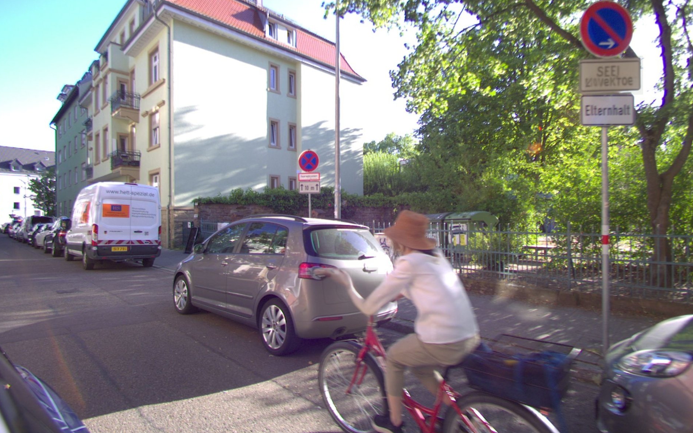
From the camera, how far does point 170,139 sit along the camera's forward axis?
1801cm

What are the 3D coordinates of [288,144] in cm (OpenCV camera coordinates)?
(-364, -439, 2284)

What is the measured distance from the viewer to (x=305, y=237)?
4118 mm

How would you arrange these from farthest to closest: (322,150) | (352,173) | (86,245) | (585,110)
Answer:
(352,173), (322,150), (86,245), (585,110)

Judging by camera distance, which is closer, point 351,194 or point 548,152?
point 548,152

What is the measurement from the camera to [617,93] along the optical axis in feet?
12.7

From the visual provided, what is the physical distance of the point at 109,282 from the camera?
8729 mm

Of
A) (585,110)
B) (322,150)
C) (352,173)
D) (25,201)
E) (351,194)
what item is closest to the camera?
(585,110)

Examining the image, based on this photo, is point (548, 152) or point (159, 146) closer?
point (548, 152)

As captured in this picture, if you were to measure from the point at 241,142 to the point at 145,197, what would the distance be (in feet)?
30.7

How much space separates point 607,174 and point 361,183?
754 inches

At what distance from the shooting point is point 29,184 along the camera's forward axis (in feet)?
199

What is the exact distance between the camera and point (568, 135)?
17.0m

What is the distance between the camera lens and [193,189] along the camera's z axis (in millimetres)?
18470

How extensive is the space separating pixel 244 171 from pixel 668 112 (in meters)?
69.6

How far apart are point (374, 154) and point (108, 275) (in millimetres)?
23825

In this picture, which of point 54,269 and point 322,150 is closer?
point 54,269

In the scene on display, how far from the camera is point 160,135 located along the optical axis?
1889 cm

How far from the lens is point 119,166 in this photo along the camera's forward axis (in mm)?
20757

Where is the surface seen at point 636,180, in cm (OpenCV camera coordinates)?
(580, -71, 745)

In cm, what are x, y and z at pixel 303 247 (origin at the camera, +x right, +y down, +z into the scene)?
(-47, 33, 398)

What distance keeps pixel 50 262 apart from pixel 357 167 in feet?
60.6

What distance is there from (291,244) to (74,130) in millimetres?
41843
